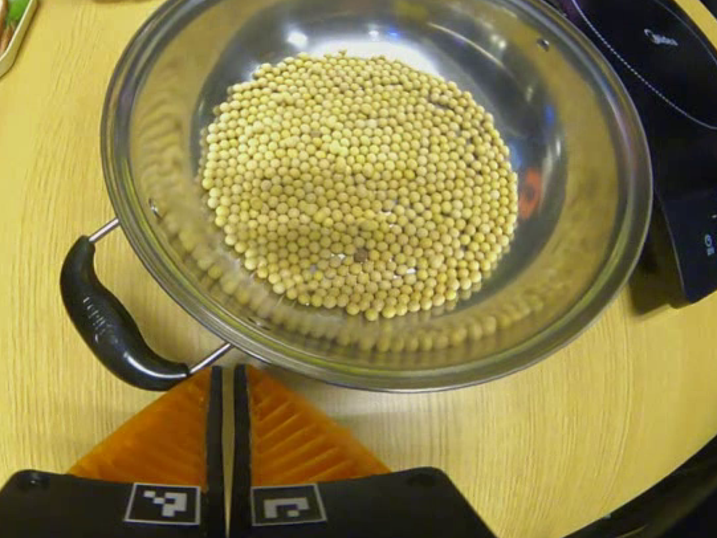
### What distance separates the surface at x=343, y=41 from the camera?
Its depth is about 23.5 centimeters.

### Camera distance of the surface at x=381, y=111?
It's 23.4 centimeters away.

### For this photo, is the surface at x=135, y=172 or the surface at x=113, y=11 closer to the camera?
The surface at x=135, y=172 is the nearer one.

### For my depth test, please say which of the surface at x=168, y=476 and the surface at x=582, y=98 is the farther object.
Looks like the surface at x=582, y=98.

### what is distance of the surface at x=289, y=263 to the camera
20.4 centimeters.

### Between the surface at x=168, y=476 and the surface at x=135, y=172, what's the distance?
I get 13.4 centimeters.

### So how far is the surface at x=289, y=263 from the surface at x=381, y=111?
I get 11.5 centimeters.

